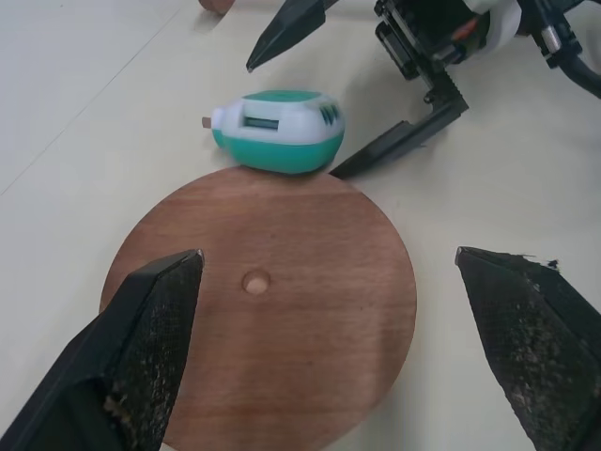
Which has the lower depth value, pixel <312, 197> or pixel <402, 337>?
pixel <402, 337>

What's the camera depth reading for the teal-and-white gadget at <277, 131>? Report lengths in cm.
18.5

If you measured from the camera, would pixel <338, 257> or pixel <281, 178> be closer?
pixel <338, 257>

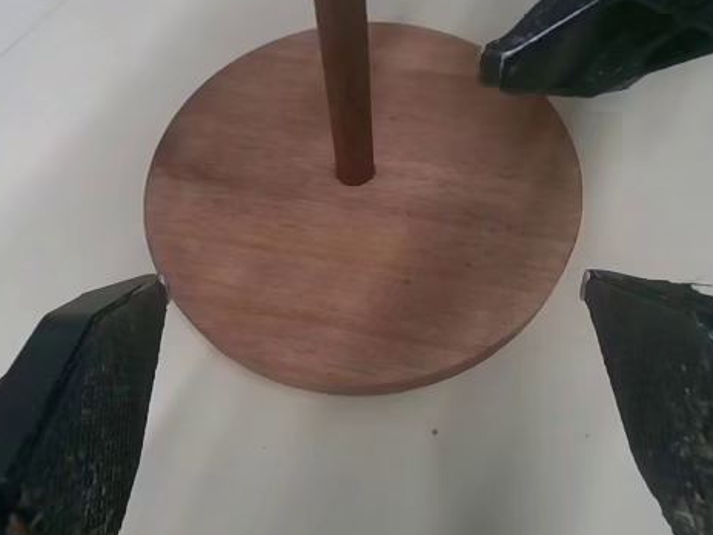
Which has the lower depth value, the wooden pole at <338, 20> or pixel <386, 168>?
wooden pole at <338, 20>

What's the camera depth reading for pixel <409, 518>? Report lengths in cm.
15.8

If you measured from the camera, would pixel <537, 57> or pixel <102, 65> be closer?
pixel <537, 57>

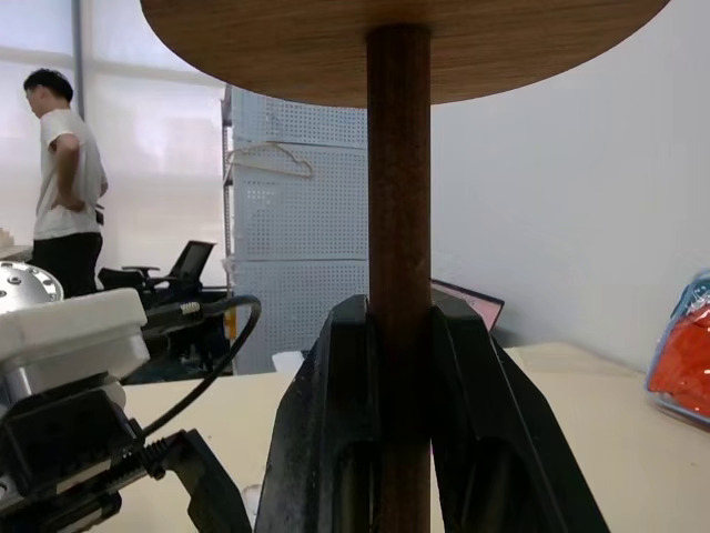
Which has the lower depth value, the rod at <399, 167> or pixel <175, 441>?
rod at <399, 167>

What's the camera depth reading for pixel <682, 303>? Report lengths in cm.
58.7

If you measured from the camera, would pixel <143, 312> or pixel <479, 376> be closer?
pixel <479, 376>

